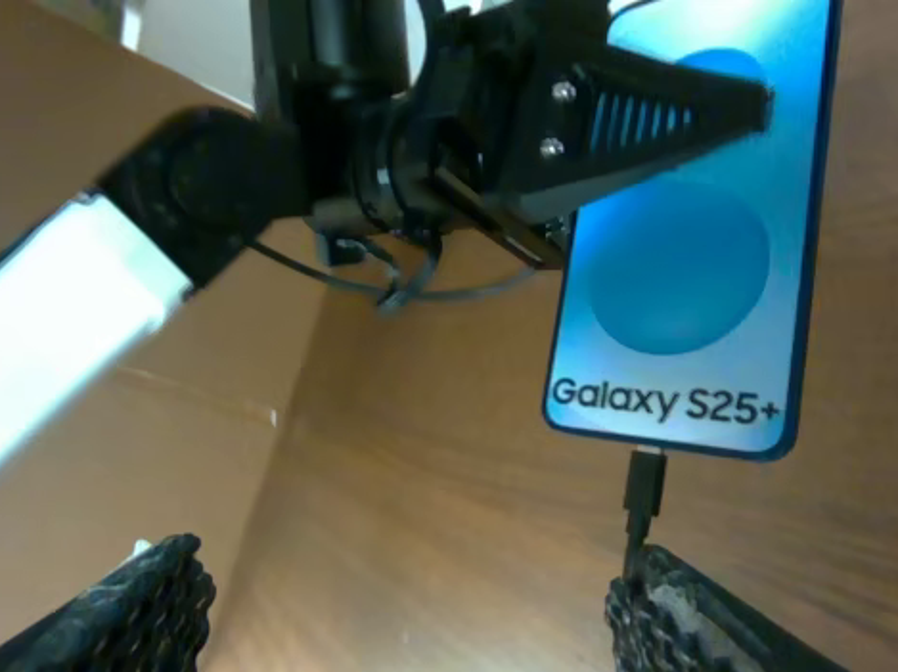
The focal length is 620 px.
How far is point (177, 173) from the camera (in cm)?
24.0
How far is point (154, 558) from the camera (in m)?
0.081
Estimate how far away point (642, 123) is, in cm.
19.1
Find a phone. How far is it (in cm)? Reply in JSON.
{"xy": [688, 276], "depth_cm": 18.6}
